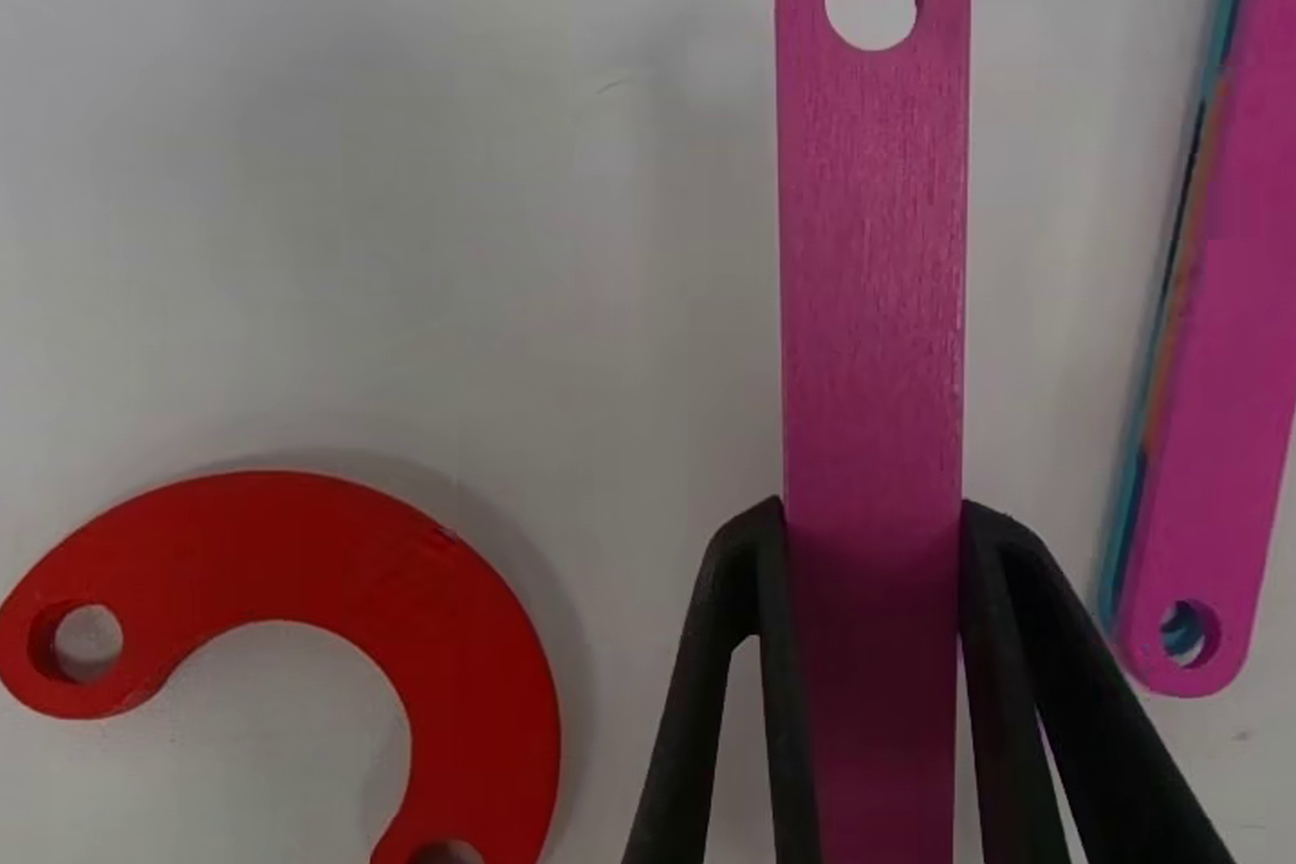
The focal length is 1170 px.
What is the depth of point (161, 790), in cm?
14.1
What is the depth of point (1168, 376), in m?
0.17
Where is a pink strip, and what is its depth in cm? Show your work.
Position in the image: (874, 311)
Endpoints: (787, 531), (957, 531)
Size in the image = 957 - 787 = 170 px
Physical size ≈ 1.7 cm
Depth = focal length × physical size / size in the image = 1170 × 1.7 / 170 = 11.7 cm
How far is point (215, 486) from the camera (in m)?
0.14
